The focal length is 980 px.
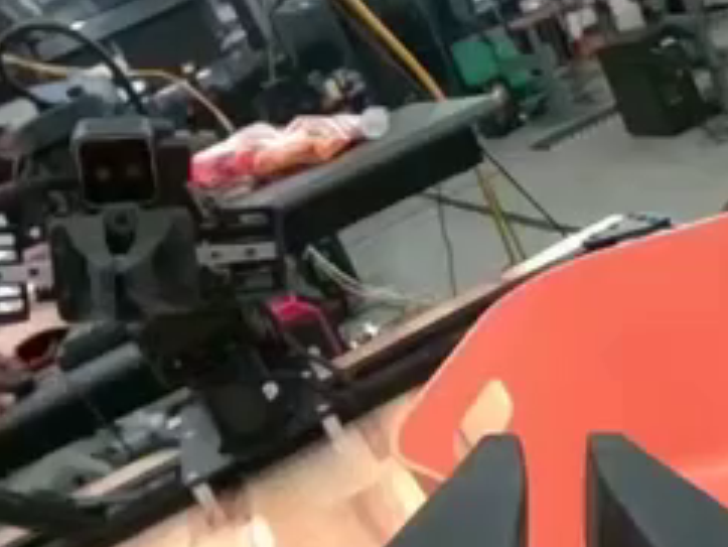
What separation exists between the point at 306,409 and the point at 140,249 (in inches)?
9.13

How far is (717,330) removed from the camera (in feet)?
1.437

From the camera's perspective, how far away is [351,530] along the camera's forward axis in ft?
1.880

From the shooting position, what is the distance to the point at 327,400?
75.2 centimetres

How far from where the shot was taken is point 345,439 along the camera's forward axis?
0.716 meters

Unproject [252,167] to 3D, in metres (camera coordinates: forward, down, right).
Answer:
(1.200, -0.126, -0.129)

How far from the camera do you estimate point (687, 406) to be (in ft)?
1.487

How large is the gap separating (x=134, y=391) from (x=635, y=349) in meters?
0.679

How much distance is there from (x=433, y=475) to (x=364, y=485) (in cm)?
29.7

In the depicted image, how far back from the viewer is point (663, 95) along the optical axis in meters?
4.099

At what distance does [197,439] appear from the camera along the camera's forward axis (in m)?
0.764

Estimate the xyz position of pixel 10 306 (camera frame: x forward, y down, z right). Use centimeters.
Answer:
(59.3, 2.0, -20.3)

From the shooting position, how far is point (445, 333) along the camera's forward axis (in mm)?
797

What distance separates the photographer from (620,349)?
455 mm

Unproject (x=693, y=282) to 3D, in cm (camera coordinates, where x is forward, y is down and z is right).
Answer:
(43.7, 0.4, 15.2)

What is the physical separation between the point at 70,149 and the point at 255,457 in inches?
9.90

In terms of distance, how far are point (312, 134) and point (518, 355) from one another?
78.4cm
